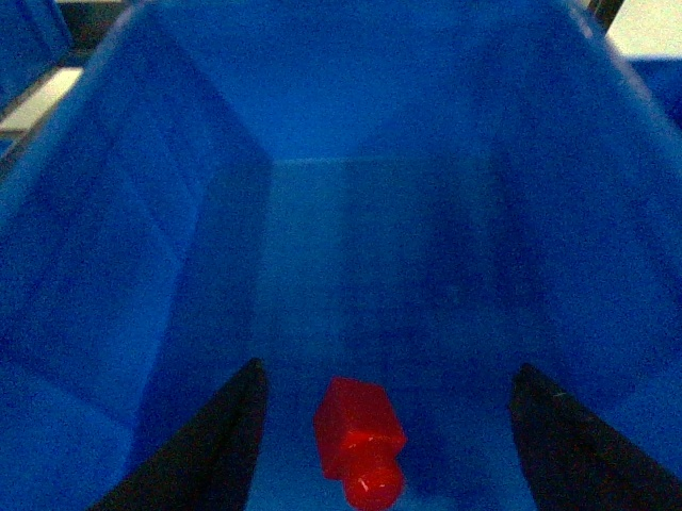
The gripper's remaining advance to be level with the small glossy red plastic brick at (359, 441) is 65 mm.
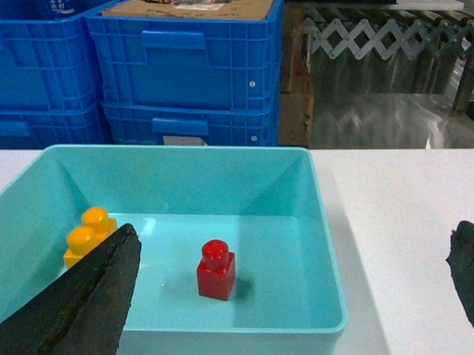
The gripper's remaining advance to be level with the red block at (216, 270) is 168 mm.
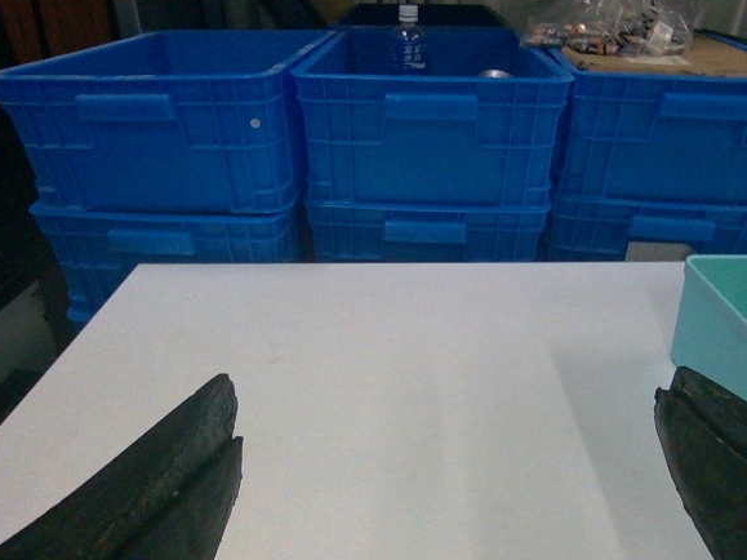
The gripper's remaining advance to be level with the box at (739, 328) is 212 mm.
